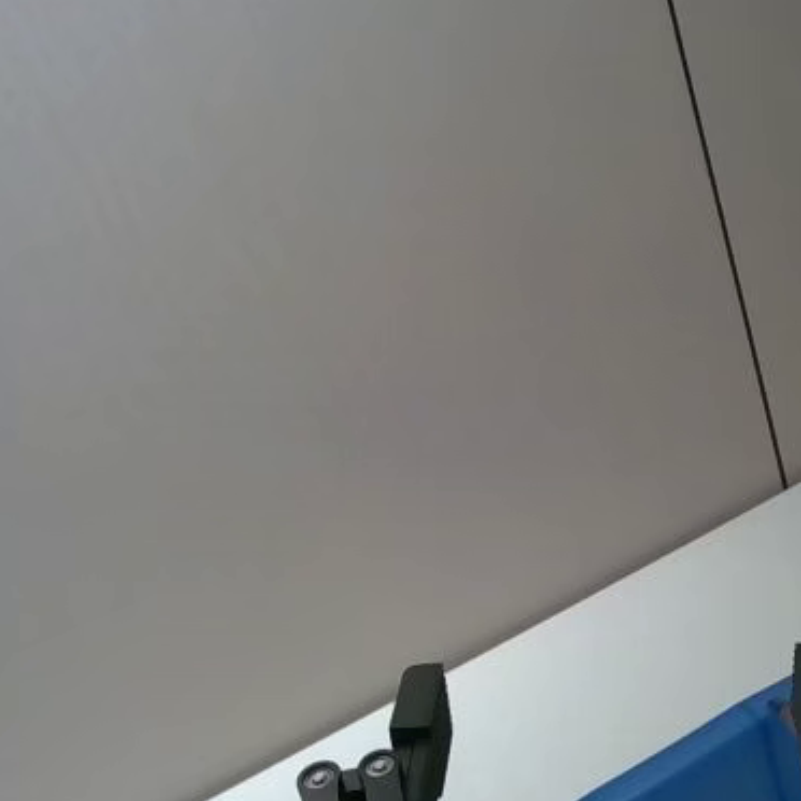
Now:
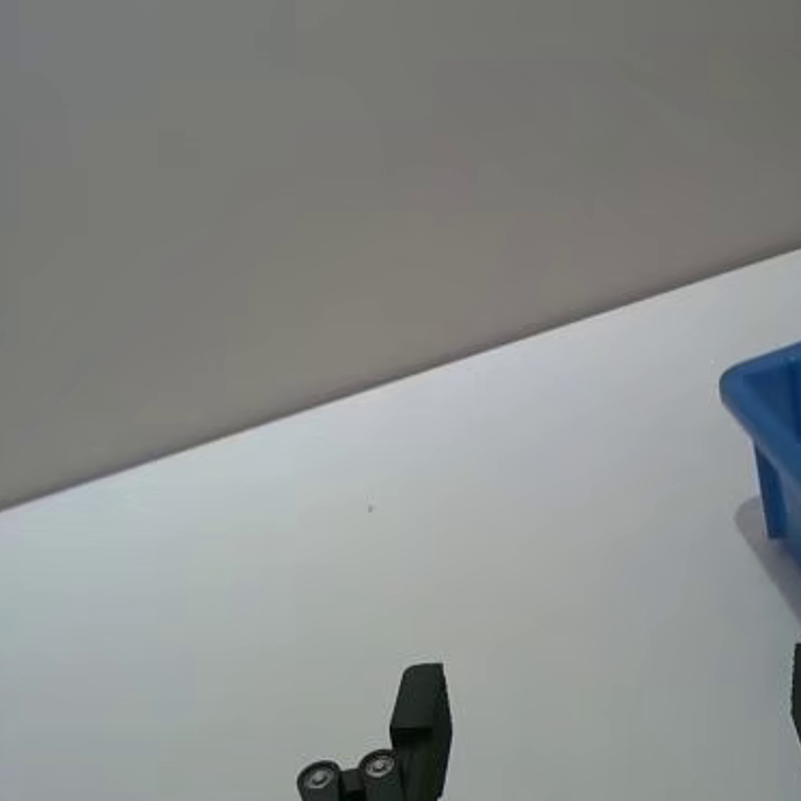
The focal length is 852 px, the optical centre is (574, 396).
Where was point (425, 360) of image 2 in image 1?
[202, 797]
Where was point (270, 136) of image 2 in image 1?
[0, 603]
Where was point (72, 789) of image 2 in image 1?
out of view
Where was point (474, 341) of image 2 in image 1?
[257, 762]
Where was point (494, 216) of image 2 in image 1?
[265, 631]
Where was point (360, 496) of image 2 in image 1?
out of view
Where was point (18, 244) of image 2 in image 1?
out of view
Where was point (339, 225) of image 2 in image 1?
[88, 676]
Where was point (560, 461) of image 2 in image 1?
out of view
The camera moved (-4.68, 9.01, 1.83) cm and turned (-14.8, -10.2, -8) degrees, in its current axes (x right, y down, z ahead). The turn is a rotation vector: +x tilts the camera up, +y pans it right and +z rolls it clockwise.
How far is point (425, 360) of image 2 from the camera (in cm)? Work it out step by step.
Match in image 1: (202, 797)
Lens distortion: small
Corrected for the turn = (202, 797) rotated by (14.8, 10.2, 8) degrees = (360, 500)
Disparity in y = 500 - 360 = 140 px
Pixels from centre = 500 - 396 = 104 px
Depth = (focal length · move down - pixels from centre · move ahead) / disparity = (852 · 9.01 - 104 · 1.83) / 140 = (7676.52 - 190.32) / 140 = 7486.2 / 140 = 53.5 cm
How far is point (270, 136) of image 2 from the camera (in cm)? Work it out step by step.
Match in image 1: (0, 603)
Lens distortion: small
Corrected for the turn = (0, 603) rotated by (14.8, 10.2, 8) degrees = (200, 308)
Disparity in y = 308 - 136 = 172 px
Pixels from centre = 308 - 396 = -88 px
Depth = (focal length · move down - pixels from centre · move ahead) / disparity = (852 · 9.01 - (-88) · 1.83) / 172 = (7676.52 - (-161.04)) / 172 = 7837.56 / 172 = 45.6 cm
